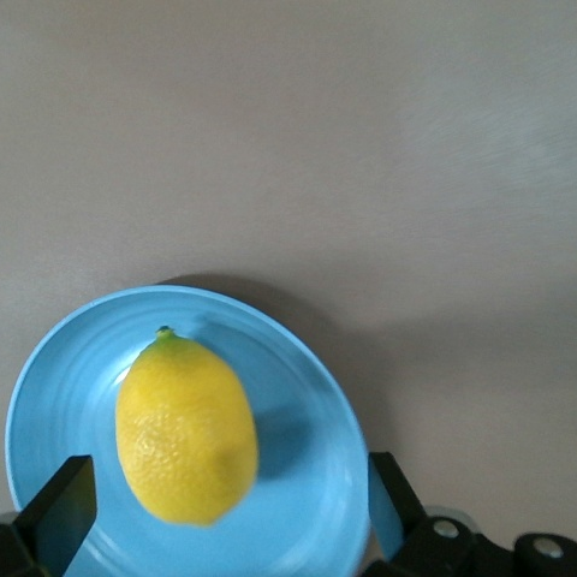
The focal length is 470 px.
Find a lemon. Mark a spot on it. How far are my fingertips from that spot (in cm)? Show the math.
Where the fingertips would meet: at (233, 459), depth ~ 16.4 cm
Lemon: at (186, 429), depth ~ 18.8 cm
Ahead = object depth - fingertip depth = 18.8 - 16.4 = 2.4 cm
Right of the fingertips ~ -2.0 cm
Down from the fingertips ~ -0.3 cm
Straight-line distance = sqrt(ahead**2 + right**2 + down**2) = sqrt(2.4**2 + (-2.0)**2 + (-0.3)**2) = 3.1 cm
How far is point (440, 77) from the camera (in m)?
0.210
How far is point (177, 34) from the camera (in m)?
0.232
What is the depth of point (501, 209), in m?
0.213
